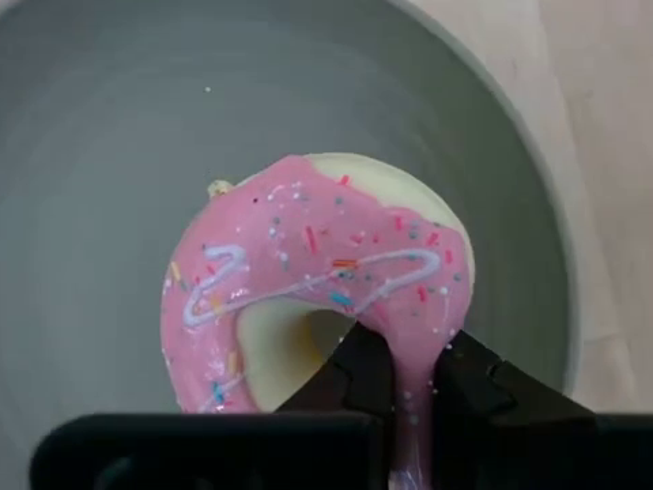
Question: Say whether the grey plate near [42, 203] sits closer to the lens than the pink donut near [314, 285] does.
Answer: no

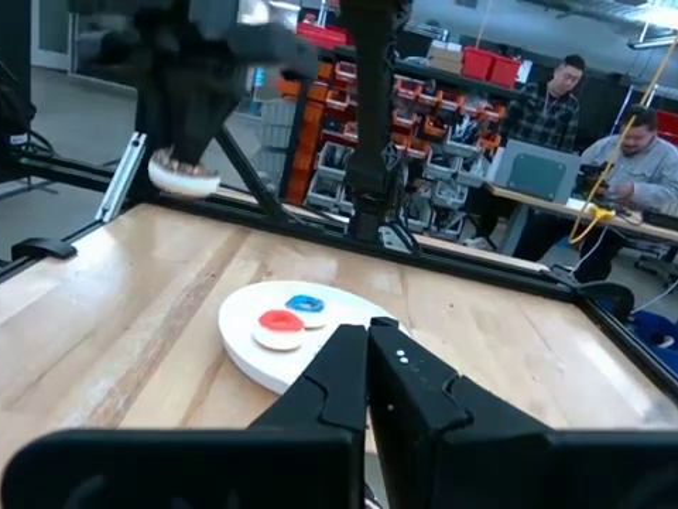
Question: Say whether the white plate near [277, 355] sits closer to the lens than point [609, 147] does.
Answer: yes

